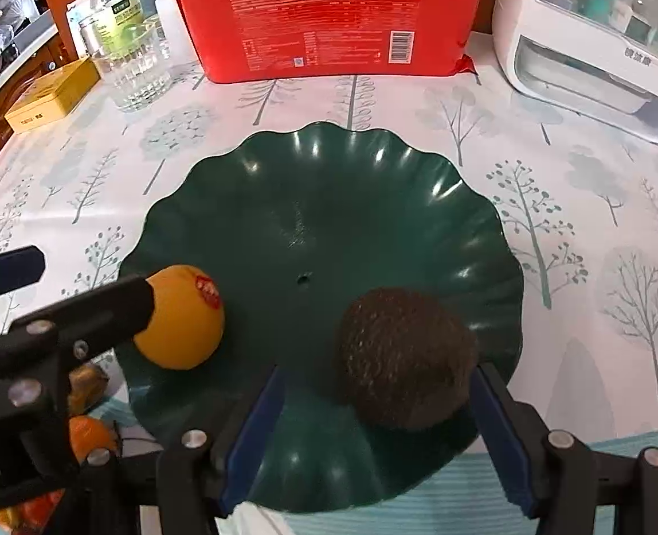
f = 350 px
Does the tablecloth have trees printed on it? Yes, it has a pattern of trees on it.
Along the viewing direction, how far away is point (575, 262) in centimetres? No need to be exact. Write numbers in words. twenty centimetres
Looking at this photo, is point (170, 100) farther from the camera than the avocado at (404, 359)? yes
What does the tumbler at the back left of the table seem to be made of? Clear glass
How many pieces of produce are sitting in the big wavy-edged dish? Two
